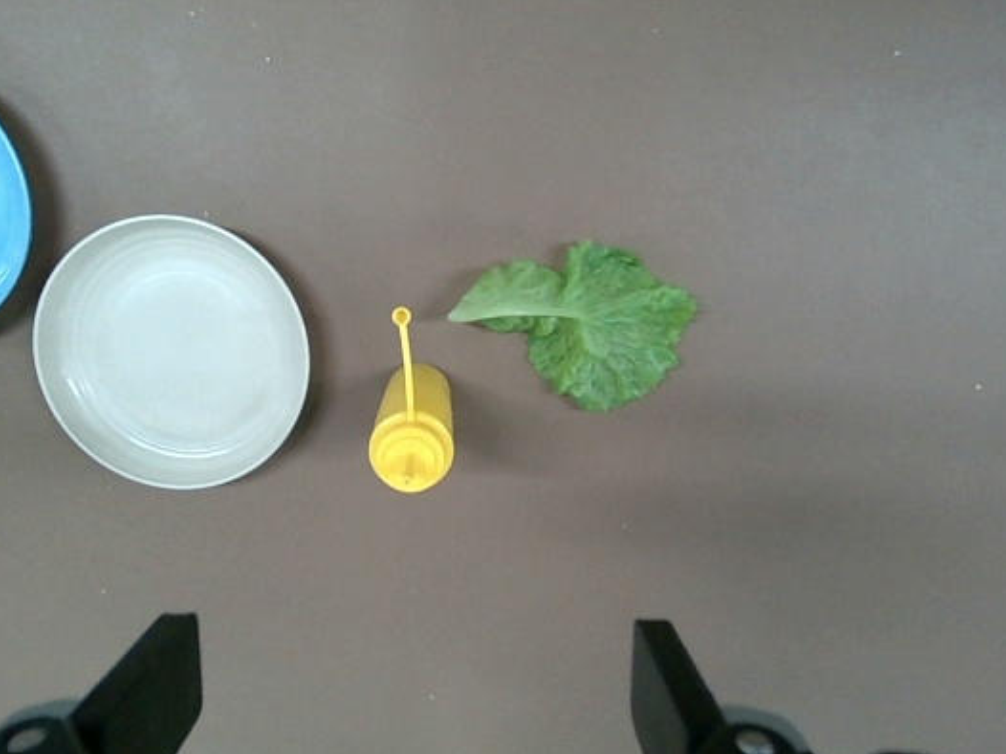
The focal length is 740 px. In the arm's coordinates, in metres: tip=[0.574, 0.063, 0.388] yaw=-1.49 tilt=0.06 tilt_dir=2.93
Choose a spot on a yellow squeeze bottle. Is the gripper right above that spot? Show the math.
Yellow squeeze bottle: at (414, 429)
Going straight down, the gripper lands at: (460, 357)
Offset right in the picture ≈ -0.023 m
Offset up in the picture ≈ -0.016 m
Picture right, in the arm's axes = (cos(yaw), sin(yaw)) = (cos(-1.49), sin(-1.49)) = (0.081, -0.997)
Picture up, in the arm's axes = (-sin(yaw), cos(yaw)) = (0.997, 0.081)
Move = offset right × picture right + offset up × picture up = -0.023 × (0.081, -0.997) + (-0.016) × (0.997, 0.081) = (-0.018, 0.022) m
Target = tip + move = (0.574, 0.063) + (-0.018, 0.022) = (0.556, 0.085) m
Length of the move = √((-0.018)² + 0.022²) = 0.028 m
Lined up (within 0.02 m)? 0.028 ≥ 0.02, so no
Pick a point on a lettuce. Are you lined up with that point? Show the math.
Lettuce: at (601, 320)
Going straight down, the gripper lands at: (460, 357)
Offset right in the picture ≈ 0.100 m
Offset up in the picture ≈ 0.029 m
Picture right, in the arm's axes = (cos(yaw), sin(yaw)) = (cos(-1.49), sin(-1.49)) = (0.081, -0.997)
Picture up, in the arm's axes = (-sin(yaw), cos(yaw)) = (0.997, 0.081)
Move = offset right × picture right + offset up × picture up = 0.100 × (0.081, -0.997) + 0.029 × (0.997, 0.081) = (0.037, -0.097) m
Target = tip + move = (0.574, 0.063) + (0.037, -0.097) = (0.611, -0.034) m
Length of the move = √(0.037² + (-0.097)²) = 0.104 m
Lined up (within 0.02 m)? 0.104 ≥ 0.02, so no
